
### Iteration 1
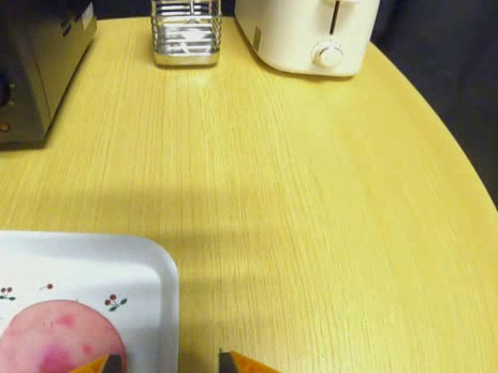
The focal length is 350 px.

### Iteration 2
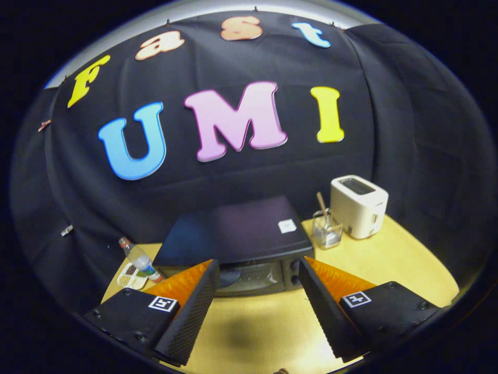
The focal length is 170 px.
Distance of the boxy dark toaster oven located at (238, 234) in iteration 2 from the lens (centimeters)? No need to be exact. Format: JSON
{"value_cm": 33}
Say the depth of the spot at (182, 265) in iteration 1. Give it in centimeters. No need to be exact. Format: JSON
{"value_cm": 22}
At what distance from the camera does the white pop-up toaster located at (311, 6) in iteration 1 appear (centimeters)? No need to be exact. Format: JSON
{"value_cm": 31}
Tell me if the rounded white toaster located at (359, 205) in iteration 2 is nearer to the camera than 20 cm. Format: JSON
{"value": false}
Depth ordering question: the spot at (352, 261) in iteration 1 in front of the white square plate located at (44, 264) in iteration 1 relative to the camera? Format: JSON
{"value": false}
